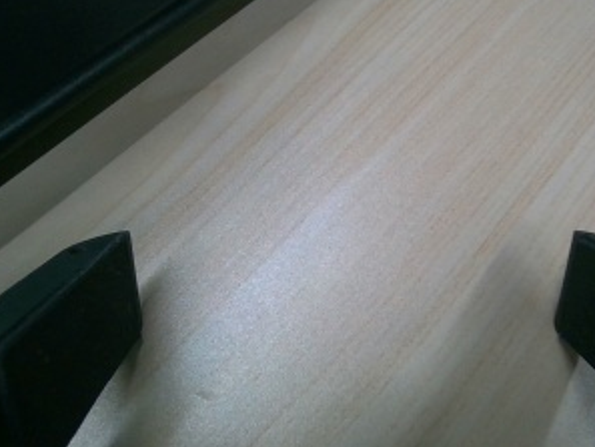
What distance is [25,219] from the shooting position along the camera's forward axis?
17.1 cm

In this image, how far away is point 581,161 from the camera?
17.8 centimetres

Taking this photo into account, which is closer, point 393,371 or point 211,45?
point 393,371

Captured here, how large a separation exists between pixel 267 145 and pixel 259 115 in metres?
0.02

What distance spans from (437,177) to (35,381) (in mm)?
151

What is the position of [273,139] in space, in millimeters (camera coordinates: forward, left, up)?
(184, 10, 36)

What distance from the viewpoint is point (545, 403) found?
14.2 cm

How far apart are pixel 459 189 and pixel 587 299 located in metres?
0.08

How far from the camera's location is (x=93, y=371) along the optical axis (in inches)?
3.60

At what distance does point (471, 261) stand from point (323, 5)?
5.66 inches

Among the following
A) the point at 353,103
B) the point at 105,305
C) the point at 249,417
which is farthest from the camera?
the point at 353,103

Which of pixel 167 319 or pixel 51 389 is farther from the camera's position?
pixel 167 319

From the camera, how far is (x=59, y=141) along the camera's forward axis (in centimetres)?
18.3

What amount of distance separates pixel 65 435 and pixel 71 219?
0.354 ft

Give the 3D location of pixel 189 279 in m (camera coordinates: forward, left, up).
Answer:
(0.161, 0.040, -0.021)

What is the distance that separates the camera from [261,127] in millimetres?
187

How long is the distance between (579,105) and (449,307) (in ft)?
0.38

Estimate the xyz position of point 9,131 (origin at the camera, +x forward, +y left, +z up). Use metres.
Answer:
(0.166, 0.110, 0.035)

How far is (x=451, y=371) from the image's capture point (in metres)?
0.15

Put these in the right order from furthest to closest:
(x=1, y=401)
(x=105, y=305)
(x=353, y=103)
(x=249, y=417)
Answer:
(x=353, y=103)
(x=249, y=417)
(x=105, y=305)
(x=1, y=401)

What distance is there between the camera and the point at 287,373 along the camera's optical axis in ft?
0.48

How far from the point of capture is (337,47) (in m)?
0.20

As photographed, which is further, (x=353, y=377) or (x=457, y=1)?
(x=457, y=1)
